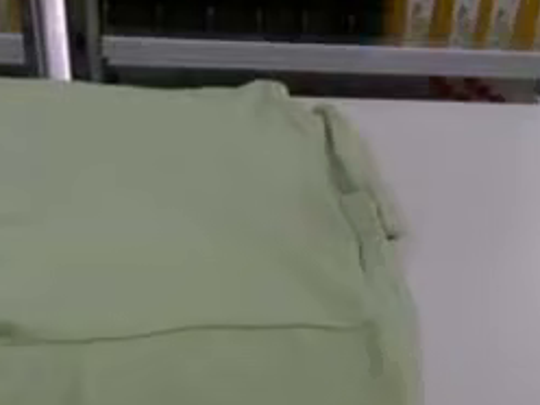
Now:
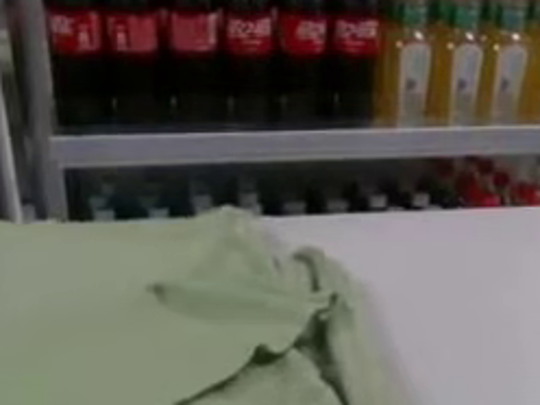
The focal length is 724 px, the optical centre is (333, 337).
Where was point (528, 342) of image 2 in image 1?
[471, 166]
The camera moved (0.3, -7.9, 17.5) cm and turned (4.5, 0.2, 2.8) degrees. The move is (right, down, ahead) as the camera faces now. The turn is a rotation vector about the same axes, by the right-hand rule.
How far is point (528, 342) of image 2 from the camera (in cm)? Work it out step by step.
Same point in image 1: (471, 166)
Lens distortion: small
Without the rotation = (471, 166) rotated by (-4.5, -0.2, -2.8) degrees = (459, 219)
Shift in y = 219 − 342 = -123 px
Pixels from centre = 219 − 337 = -118 px
Depth = (focal length × move down − pixels from centre × move ahead) / shift = (724 × (-7.9) − (-118) × 17.5) / (-123) = (-5719.6 − (-2065)) / (-123) = -3654.6 / (-123) = 29.7 cm
